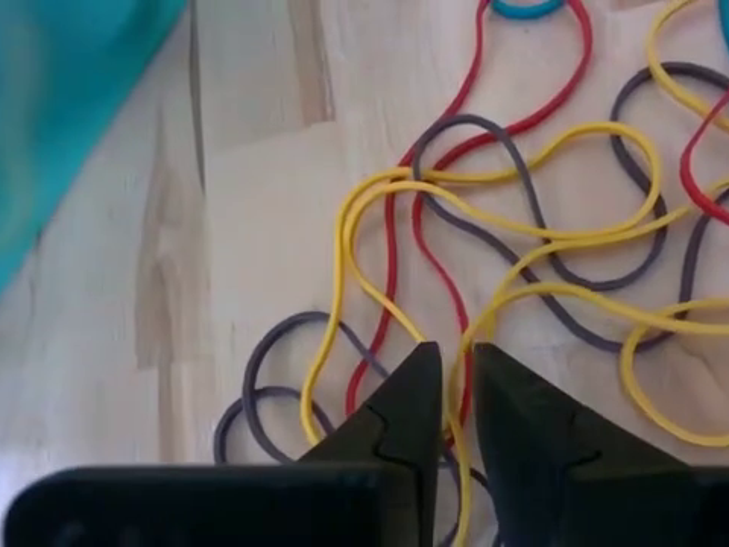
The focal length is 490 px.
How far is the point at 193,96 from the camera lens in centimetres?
16.6

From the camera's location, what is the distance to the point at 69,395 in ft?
0.465

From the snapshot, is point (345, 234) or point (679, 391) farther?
point (345, 234)

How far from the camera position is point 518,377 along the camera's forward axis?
0.274 ft

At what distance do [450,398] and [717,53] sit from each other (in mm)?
120

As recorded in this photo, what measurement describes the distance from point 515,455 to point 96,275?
13.1cm

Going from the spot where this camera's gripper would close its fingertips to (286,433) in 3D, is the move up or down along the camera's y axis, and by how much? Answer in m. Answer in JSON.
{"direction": "down", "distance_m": 0.019}

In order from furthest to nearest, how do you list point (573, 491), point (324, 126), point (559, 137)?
point (324, 126), point (559, 137), point (573, 491)

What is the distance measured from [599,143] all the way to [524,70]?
3.2cm

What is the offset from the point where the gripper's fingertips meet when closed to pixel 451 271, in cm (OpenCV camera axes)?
(0.2, -2.1, 1.8)

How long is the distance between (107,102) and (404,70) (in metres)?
0.097

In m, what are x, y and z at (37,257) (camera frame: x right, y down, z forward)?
(-0.099, -0.005, 0.160)

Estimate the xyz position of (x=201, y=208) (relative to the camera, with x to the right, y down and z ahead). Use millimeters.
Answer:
(-48, -19, 151)

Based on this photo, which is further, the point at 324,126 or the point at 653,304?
the point at 324,126

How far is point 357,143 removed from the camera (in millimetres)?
145

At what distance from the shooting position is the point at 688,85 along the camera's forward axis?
0.414 ft

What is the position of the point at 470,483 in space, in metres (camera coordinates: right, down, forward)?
(0.024, 0.047, 0.107)

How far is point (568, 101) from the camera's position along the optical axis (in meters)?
0.133

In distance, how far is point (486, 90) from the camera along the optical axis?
0.140 m

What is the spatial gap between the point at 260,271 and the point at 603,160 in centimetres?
9.8

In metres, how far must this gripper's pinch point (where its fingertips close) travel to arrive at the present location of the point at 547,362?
0.023

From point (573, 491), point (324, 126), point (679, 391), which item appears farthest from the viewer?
point (324, 126)

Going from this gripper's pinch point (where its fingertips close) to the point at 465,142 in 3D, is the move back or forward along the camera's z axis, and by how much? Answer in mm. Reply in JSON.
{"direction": "forward", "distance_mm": 28}

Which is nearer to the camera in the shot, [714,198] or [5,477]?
[714,198]

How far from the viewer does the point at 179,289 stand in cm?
14.4

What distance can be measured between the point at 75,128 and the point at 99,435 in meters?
0.093

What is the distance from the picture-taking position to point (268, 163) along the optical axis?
15.0 cm
